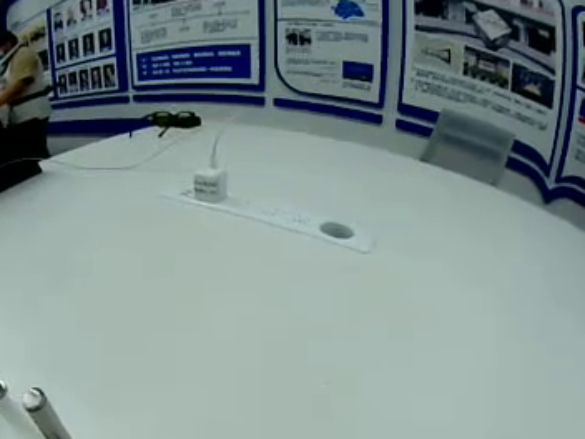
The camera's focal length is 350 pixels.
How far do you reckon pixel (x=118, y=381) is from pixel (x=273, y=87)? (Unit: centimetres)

222

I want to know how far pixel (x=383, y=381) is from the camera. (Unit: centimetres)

21

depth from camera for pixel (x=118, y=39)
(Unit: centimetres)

242

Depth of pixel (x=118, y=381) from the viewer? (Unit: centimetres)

18

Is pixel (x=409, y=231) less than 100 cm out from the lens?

Yes.

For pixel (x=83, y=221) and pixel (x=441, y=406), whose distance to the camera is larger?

pixel (x=83, y=221)

